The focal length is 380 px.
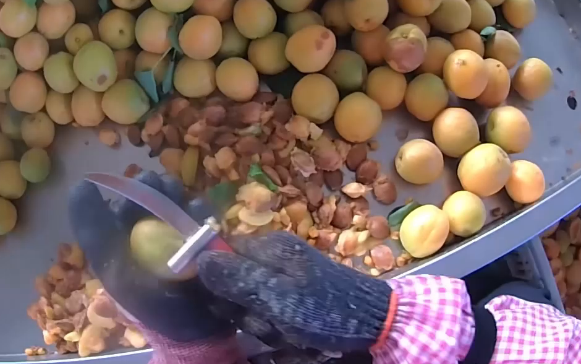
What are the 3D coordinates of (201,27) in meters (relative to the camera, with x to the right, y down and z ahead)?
(-0.088, -0.150, 0.345)

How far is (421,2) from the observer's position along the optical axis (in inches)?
13.59

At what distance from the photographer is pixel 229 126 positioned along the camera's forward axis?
0.388 meters

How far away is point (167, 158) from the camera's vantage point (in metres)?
0.388

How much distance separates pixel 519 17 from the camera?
39.1cm

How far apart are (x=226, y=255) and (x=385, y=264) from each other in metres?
0.199

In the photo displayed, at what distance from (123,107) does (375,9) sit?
11.21 inches

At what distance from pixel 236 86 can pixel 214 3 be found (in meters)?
0.090

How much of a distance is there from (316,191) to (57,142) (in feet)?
1.059

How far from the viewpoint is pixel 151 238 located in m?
0.216

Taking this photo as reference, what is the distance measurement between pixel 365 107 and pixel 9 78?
15.60 inches

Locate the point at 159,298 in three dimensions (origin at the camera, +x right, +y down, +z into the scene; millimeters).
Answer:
(-78, 72, 214)

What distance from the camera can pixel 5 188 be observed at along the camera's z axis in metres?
0.362

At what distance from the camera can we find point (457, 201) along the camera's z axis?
343 mm

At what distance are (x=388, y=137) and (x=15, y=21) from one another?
0.427 m

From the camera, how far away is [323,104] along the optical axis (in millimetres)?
369

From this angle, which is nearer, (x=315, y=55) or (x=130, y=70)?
(x=315, y=55)

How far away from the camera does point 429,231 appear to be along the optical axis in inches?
12.93

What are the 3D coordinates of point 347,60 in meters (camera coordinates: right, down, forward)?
(0.059, -0.123, 0.375)
